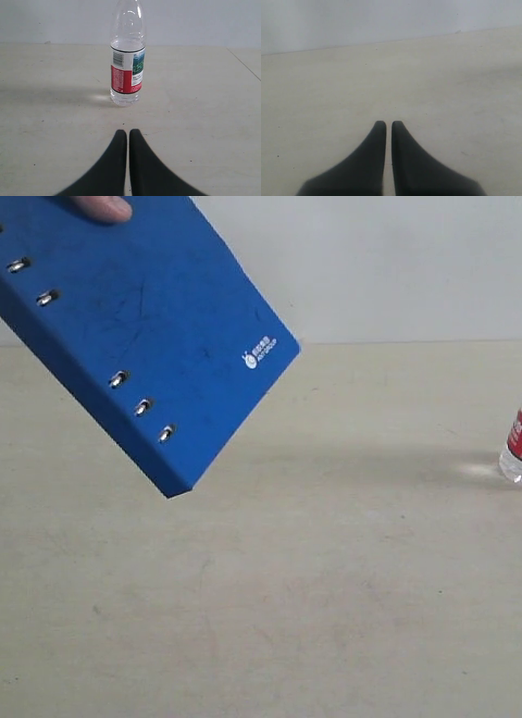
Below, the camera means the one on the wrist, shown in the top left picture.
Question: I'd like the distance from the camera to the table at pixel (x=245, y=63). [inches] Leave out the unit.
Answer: 23.7

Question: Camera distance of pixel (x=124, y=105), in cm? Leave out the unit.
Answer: 41.8

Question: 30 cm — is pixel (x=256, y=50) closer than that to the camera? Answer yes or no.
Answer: no

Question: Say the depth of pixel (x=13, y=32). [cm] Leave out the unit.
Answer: 63.9

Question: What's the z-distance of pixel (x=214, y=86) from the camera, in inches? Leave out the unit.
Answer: 19.5

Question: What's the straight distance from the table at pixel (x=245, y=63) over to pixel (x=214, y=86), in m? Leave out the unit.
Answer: 0.185

